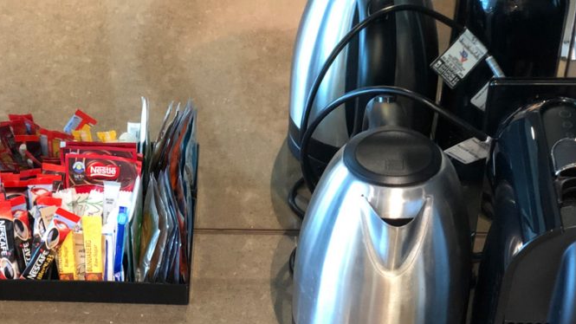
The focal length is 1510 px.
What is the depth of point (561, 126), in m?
1.301
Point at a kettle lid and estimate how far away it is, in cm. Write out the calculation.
Pixel: (392, 156)
Opposite edges: (343, 153), (441, 158)
Span in the image = sqrt((441 - 343)**2 + (158 - 153)**2) = 98 px
Physical span ~ 8.4 cm
Distance = focal length * physical span / span in the image = 1510 * 8.4 / 98 = 129.4 cm
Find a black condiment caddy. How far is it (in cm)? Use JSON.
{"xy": [92, 287], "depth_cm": 150.2}
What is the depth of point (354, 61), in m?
1.503
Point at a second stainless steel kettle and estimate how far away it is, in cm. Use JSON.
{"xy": [381, 268], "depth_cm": 130.4}
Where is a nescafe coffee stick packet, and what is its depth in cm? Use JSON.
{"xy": [3, 237], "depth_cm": 147.7}
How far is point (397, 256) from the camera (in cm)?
129.9
